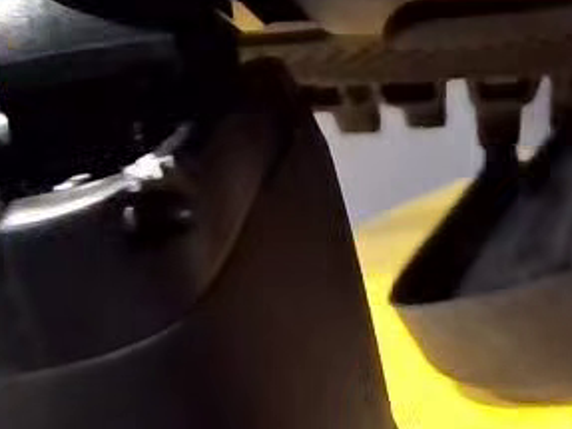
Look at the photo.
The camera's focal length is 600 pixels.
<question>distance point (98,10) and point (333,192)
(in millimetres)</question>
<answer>32 mm.</answer>
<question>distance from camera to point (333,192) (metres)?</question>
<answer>0.07 m.</answer>
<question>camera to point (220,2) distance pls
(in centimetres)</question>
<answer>7 cm.</answer>
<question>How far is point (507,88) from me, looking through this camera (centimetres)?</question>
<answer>9 cm.</answer>
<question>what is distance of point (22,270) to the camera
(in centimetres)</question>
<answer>5 cm.</answer>
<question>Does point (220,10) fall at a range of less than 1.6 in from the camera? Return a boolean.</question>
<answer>False</answer>
